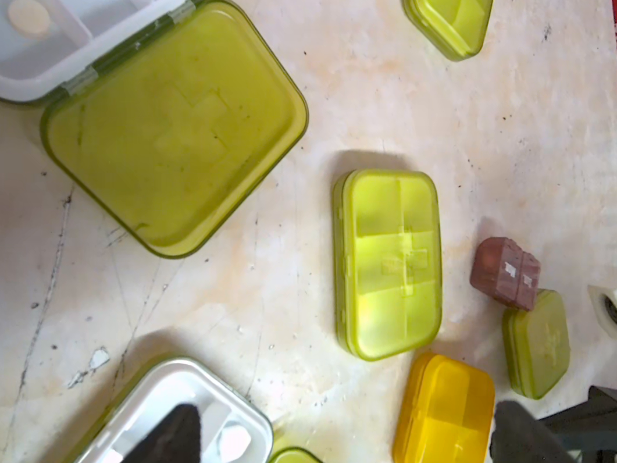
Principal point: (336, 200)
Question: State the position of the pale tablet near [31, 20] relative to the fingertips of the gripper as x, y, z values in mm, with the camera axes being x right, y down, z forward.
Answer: (-103, -106, 34)

